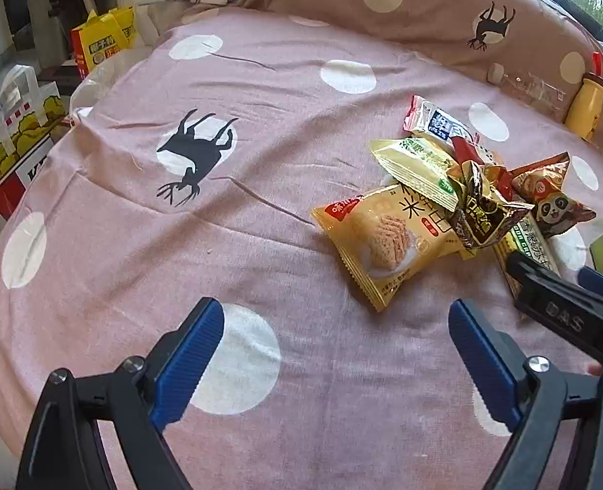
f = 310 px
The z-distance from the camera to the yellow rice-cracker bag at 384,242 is 7.7 inches.
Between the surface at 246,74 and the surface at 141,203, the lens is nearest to the surface at 141,203.
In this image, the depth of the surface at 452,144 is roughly 10.4 inches.
